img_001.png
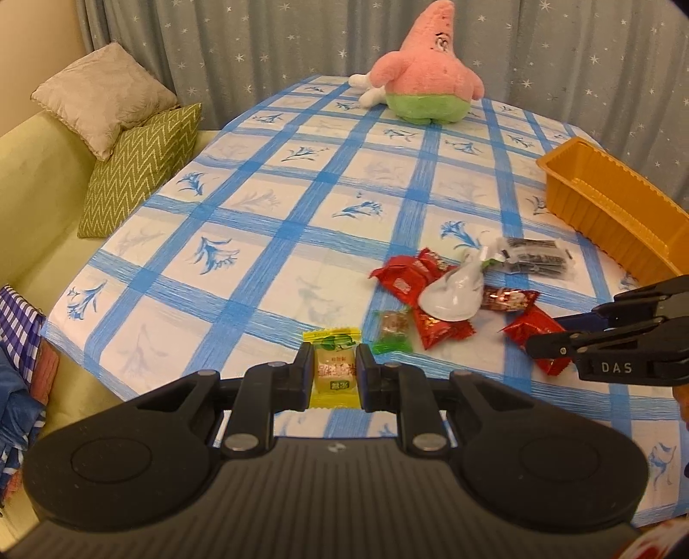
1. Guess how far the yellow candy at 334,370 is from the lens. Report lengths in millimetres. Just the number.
138
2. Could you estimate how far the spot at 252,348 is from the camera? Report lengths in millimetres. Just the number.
238
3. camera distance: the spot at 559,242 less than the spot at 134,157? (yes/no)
yes
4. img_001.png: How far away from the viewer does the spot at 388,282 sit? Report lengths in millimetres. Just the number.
266
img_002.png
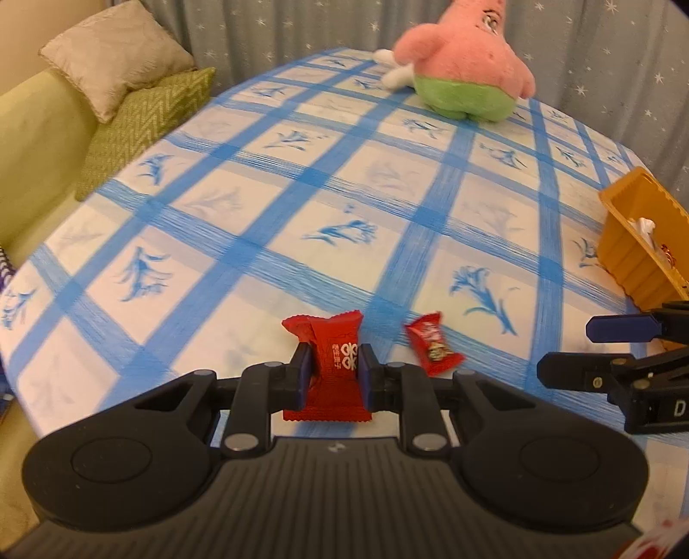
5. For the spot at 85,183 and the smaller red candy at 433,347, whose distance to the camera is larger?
spot at 85,183
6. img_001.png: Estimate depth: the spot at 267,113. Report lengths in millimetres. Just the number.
560
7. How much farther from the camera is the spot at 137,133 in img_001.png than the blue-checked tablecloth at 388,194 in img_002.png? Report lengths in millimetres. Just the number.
491
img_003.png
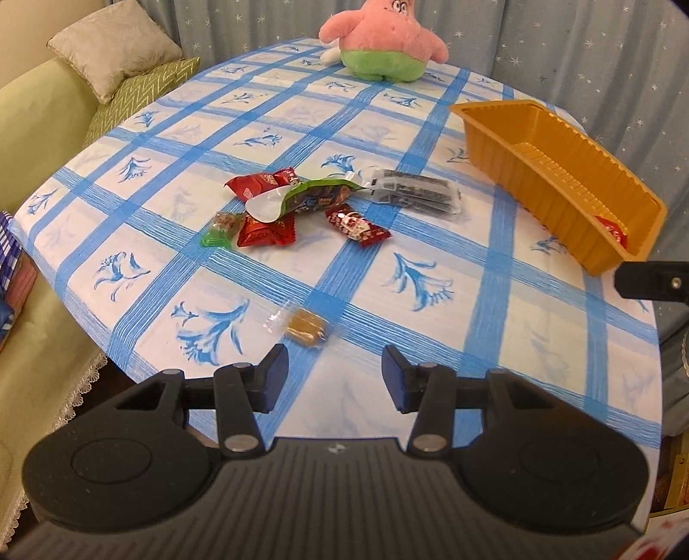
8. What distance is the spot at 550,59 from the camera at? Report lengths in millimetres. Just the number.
556
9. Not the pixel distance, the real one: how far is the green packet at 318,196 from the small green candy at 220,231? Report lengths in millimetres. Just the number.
86
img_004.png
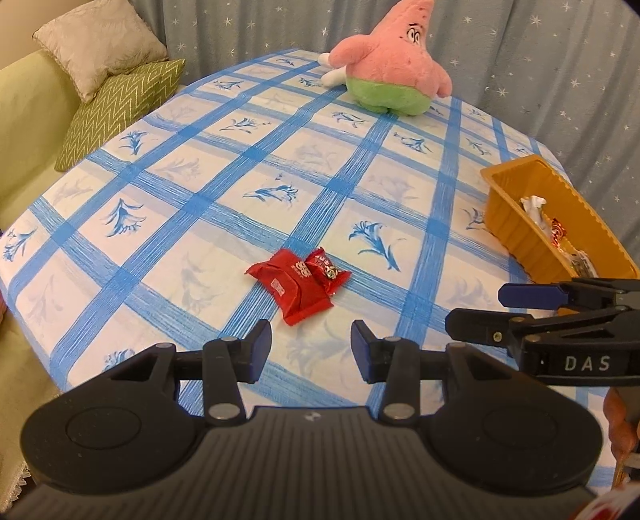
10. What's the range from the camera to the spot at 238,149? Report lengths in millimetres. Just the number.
356
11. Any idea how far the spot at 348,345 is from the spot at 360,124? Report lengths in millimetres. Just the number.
343
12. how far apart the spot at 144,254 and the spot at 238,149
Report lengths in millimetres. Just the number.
184
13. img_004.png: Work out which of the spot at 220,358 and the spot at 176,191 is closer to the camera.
spot at 220,358
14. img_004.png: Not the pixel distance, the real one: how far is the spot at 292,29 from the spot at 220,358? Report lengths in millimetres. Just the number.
931
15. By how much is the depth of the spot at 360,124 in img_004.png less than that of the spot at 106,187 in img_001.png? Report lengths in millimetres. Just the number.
338
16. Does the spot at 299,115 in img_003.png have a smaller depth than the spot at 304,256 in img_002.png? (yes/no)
no
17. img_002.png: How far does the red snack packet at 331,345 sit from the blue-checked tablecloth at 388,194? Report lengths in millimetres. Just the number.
179
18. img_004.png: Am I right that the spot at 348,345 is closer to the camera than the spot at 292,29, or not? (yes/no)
yes
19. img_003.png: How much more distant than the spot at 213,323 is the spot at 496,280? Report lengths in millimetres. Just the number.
35
